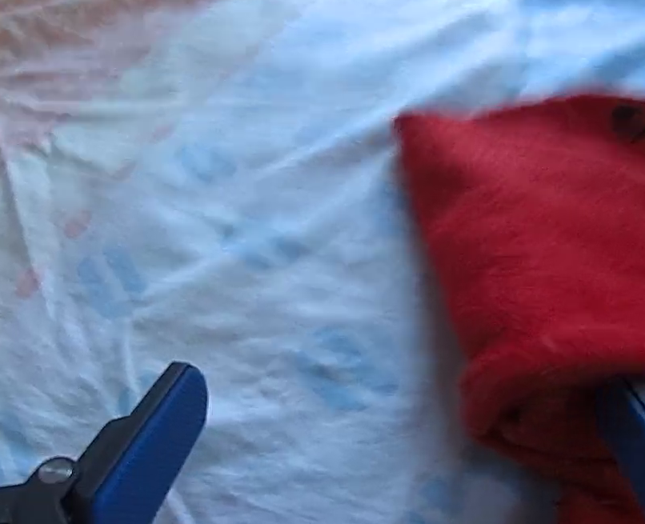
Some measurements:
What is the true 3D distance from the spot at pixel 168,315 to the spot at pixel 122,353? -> Close to 1.9 cm.
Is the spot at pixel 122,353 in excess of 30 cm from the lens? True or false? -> False
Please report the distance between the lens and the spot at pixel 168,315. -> Close to 15.1 cm.
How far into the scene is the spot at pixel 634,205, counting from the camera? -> Around 15.8 cm.
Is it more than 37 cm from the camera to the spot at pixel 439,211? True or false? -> False
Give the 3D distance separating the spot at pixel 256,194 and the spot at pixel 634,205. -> About 14.7 cm.
